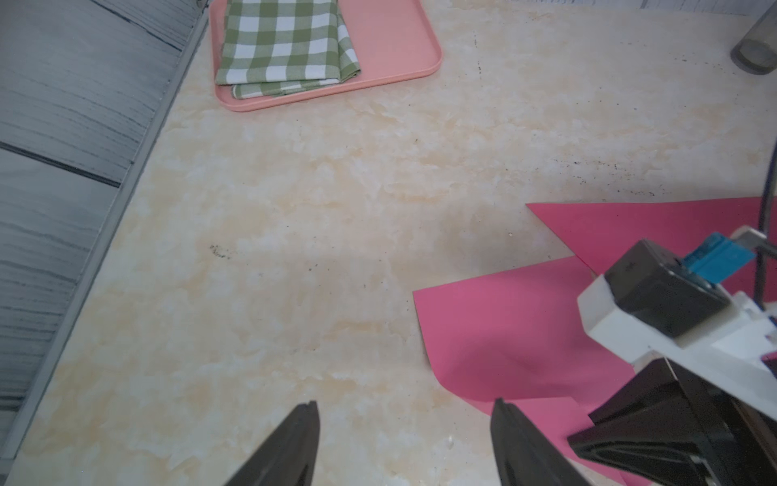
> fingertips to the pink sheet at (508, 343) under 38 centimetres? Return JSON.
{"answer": true}
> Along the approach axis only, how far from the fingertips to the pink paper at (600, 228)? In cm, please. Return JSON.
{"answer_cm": 21.2}
